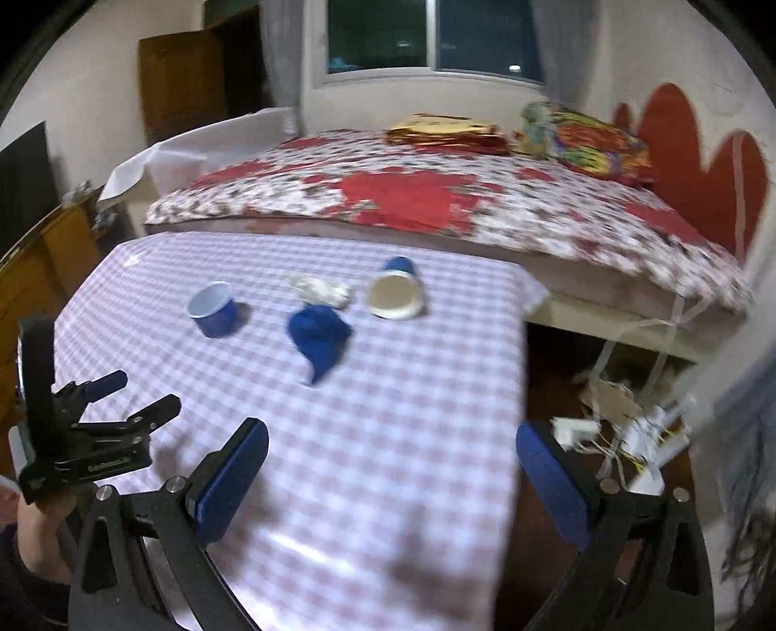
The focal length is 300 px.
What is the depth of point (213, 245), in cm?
62.0
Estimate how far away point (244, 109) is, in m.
1.915
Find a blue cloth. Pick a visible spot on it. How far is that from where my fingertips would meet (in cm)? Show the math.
Where the fingertips would meet: at (394, 416), depth ≈ 12.9 cm
Blue cloth: at (319, 331), depth ≈ 32.6 cm
Ahead = object depth − fingertip depth = 32.6 − 12.9 = 19.7 cm
Right of the fingertips ≈ -8.2 cm
Down from the fingertips ≈ -4.0 cm
Distance = √(ahead² + right² + down²) = √(19.7² + (-8.2)² + (-4.0)²) = 21.7 cm
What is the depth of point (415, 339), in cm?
37.9
